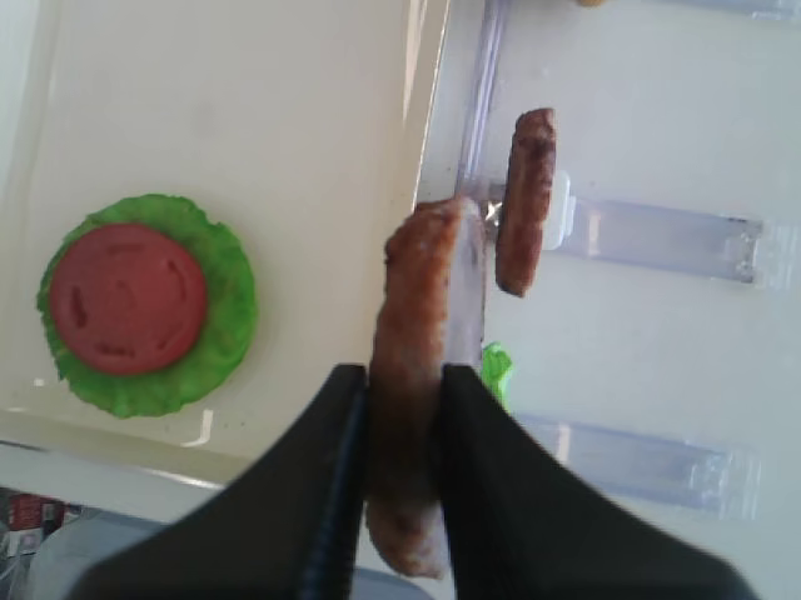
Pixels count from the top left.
Query: will need to grip the tomato slice, how wide is it
Use a full sentence.
Result: The physical width of the tomato slice comes out to 8.5 cm.
Query: How far away from the viewer does the tomato slice sit? Use a full sentence.
Result: The scene depth at the tomato slice is 32.6 cm.
